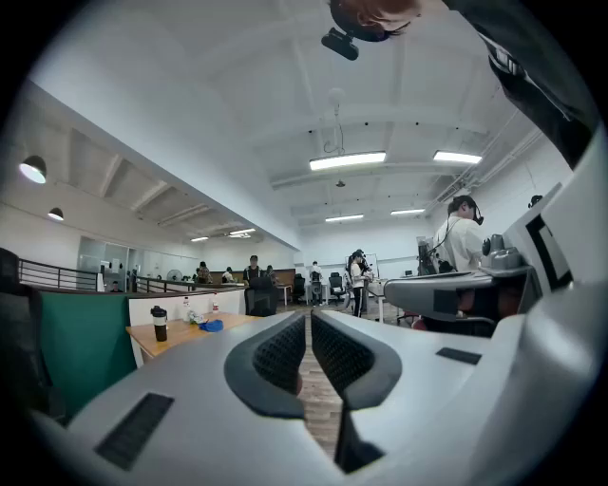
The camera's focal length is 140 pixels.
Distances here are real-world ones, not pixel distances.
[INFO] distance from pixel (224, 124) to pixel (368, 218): 5.16 metres
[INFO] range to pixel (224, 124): 1.66 metres
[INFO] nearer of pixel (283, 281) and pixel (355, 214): pixel (355, 214)
